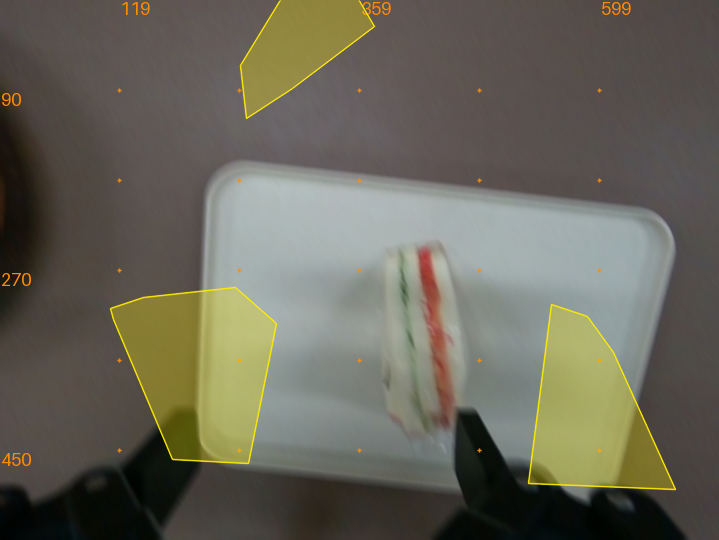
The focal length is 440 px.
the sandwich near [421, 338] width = 6.3 cm.
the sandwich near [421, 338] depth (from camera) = 32.5 cm.
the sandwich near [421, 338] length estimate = 14.5 cm.
